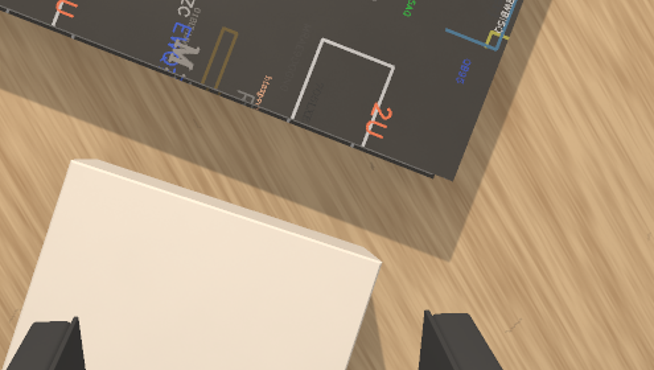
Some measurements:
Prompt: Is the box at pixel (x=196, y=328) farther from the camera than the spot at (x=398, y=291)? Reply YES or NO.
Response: NO

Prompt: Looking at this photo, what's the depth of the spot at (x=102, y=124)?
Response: 24.1 cm.

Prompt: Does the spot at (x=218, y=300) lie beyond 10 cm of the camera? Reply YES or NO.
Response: YES

